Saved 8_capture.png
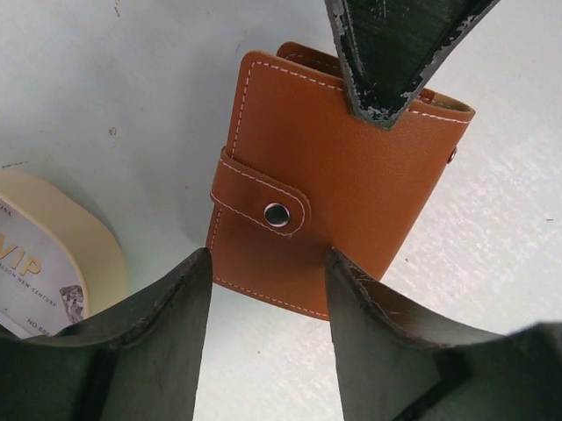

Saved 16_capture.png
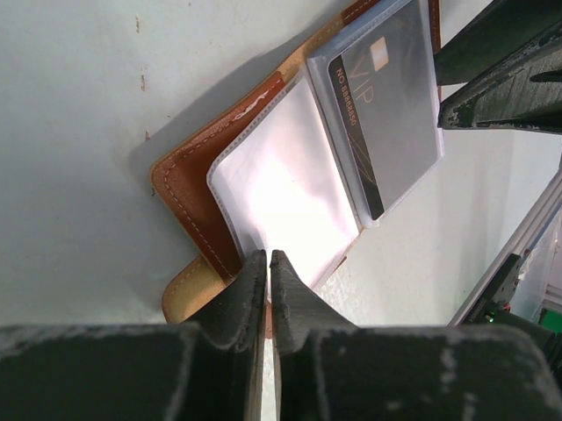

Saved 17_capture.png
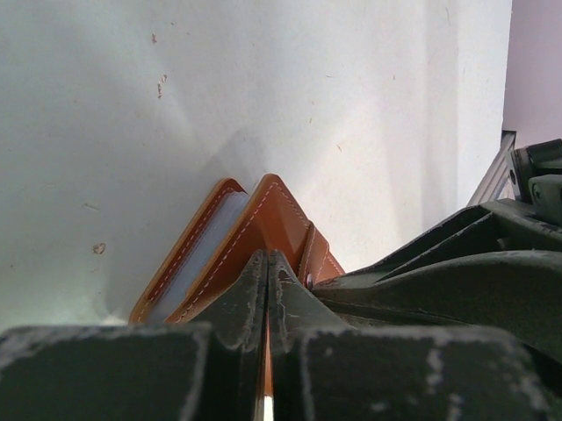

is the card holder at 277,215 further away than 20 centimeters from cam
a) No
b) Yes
a
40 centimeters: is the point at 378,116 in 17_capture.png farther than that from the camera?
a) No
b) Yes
a
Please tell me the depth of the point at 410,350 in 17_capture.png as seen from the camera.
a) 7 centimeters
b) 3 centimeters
b
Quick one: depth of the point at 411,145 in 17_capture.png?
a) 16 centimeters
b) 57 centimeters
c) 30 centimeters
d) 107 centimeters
c
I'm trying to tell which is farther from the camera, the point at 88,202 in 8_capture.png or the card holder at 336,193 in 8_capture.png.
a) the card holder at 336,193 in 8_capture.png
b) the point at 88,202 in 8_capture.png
b
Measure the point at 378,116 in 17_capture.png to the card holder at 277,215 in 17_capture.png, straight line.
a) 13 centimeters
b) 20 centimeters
a
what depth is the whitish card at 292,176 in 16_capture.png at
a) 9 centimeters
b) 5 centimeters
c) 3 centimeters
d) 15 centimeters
d
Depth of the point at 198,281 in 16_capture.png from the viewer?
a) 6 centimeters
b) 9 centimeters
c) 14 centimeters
c
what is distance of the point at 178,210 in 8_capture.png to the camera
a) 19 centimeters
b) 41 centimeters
a
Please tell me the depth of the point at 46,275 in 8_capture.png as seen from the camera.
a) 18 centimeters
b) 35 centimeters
a
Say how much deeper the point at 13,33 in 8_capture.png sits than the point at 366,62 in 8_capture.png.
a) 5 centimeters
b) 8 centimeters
b
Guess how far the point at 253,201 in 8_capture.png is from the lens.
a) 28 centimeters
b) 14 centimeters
b
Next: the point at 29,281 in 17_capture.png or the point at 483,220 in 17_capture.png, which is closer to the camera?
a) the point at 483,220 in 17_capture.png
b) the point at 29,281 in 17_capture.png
b
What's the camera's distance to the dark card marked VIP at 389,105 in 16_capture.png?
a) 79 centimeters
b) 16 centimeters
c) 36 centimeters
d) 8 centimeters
b
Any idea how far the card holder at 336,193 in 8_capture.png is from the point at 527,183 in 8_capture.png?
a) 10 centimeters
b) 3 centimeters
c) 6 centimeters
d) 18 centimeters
a
